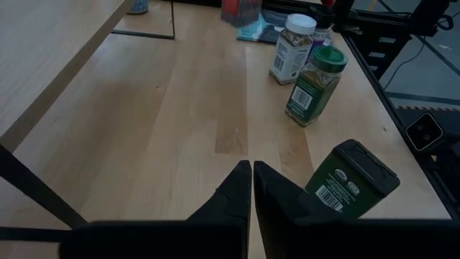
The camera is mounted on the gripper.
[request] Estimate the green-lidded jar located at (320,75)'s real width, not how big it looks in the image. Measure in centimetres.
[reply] roughly 5.1 centimetres
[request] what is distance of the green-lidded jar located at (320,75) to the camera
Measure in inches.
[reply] roughly 11.5 inches
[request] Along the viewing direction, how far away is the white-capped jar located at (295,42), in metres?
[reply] roughly 0.358 metres
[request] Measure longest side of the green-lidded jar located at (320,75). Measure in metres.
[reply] roughly 0.111 metres
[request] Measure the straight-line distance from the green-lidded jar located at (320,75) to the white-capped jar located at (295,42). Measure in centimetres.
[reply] roughly 9.5 centimetres
